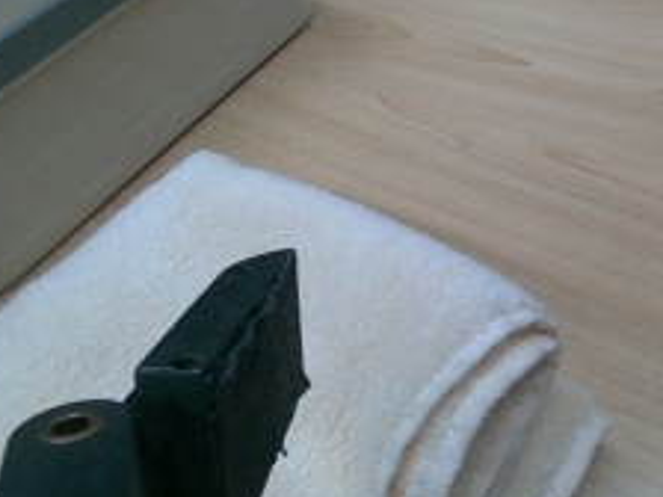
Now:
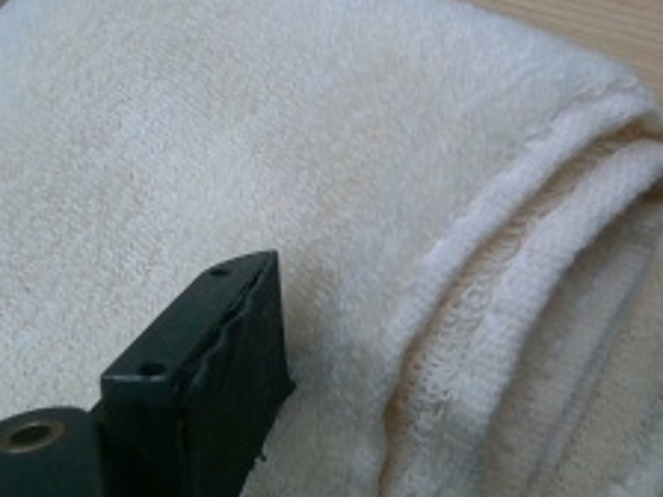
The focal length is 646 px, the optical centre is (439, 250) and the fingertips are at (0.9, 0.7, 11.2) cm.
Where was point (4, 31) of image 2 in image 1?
[136, 231]
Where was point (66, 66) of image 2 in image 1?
[181, 260]
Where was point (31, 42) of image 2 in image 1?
[158, 243]
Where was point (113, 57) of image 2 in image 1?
[211, 255]
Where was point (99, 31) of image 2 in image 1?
[203, 237]
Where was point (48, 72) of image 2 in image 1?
[170, 264]
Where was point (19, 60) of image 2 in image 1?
[150, 254]
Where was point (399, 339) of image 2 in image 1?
[402, 442]
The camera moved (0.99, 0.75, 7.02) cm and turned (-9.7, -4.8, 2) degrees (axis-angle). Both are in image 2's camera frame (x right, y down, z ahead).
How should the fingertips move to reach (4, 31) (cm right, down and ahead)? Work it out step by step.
Same point in image 1: (136, 231)
Lens distortion: small
Without the rotation = (136, 231) rotated by (9.7, 4.8, -2) degrees = (193, 132)
Shift in x = 193 − 4 = 189 px
Pixels from centre = 193 − 439 = -246 px
Depth = (focal length × move right − pixels from centre × move ahead) / shift = (646 × 0.99 − (-246) × 7.02) / 189 = (639.54 − (-1726.92)) / 189 = 2366.46 / 189 = 12.5 cm
Right of the camera = (x − centre x) × depth / focal length = (4 − 439) × 12.5 / 646 = -8.4 cm
Down from the camera = (y − centre y) × depth / focal length = (31 − 250) × 12.5 / 646 = -4.2 cm
From the fingertips = (right, down, depth) − fingertips = (-8.4, -4.2, 12.5) − (0.9, 0.7, 11.2) = (-9.3, -4.9, 1.3) cm
Between the fingers? no
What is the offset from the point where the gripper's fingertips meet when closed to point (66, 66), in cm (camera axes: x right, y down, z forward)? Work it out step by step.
Same point in image 1: (181, 260)
Lens distortion: small
Without the rotation = (181, 260) rotated by (9.7, 4.8, -2) degrees = (238, 159)
Shift in x = 238 − 66 = 172 px
Pixels from centre = 238 − 439 = -201 px
Depth = (focal length × move right − pixels from centre × move ahead) / shift = (646 × 0.99 − (-201) × 7.02) / 172 = (639.54 − (-1411.02)) / 172 = 2050.56 / 172 = 11.9 cm
Right of the camera = (x − centre x) × depth / focal length = (66 − 439) × 11.9 / 646 = -6.9 cm
Down from the camera = (y − centre y) × depth / focal length = (66 − 250) × 11.9 / 646 = -3.4 cm
From the fingertips = (right, down, depth) − fingertips = (-6.9, -3.4, 11.9) − (0.9, 0.7, 11.2) = (-7.8, -4.1, 0.7) cm
Between the fingers? no
